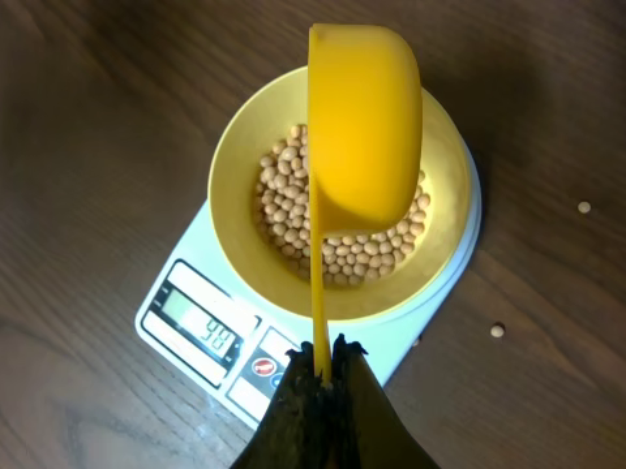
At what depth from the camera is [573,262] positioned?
246 mm

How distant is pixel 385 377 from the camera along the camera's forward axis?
9.51 inches

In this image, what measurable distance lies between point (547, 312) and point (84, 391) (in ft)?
1.019

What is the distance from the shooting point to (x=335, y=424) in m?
0.074

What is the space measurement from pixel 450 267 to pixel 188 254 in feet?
0.516

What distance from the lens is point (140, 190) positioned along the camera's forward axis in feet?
0.986

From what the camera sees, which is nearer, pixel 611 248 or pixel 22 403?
pixel 611 248

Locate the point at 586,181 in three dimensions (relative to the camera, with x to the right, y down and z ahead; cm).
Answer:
(16.2, -3.1, 24.8)

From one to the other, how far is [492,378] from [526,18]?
222 mm

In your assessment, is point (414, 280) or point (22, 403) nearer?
point (414, 280)

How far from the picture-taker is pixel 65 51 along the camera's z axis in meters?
0.320

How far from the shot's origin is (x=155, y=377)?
11.37 inches

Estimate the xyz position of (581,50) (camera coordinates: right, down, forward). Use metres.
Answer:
(0.163, -0.112, 0.254)

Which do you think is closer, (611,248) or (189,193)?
(611,248)

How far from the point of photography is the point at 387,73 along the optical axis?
0.108 metres

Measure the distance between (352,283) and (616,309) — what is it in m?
0.155

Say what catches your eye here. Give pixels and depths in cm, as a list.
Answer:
- yellow scoop (365, 117): 10.6 cm
- pale-yellow bowl (238, 155): 21.2 cm

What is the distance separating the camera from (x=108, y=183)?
1.002 ft
